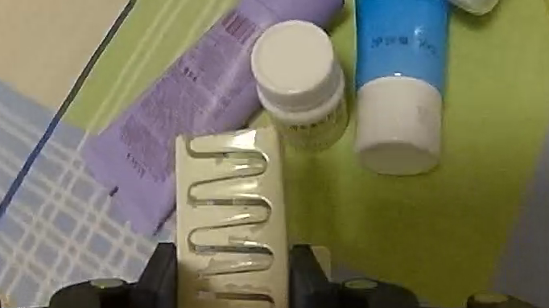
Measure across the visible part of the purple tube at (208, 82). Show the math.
True span ≈ 3.2 cm
Edge pixels: (179, 58), (250, 118)
Span in the image = sqrt((250 - 179)^2 + (118 - 58)^2) = 93 px
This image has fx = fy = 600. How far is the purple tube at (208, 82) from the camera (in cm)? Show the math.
Distance = focal length * true span / span in the image = 600 * 3.2 / 93 = 20.6 cm
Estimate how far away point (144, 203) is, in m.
0.21
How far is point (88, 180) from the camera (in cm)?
21.8
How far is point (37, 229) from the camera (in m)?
0.21
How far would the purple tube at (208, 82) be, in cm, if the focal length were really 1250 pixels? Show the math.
Distance = focal length * true span / span in the image = 1250 * 3.2 / 93 = 43.0 cm
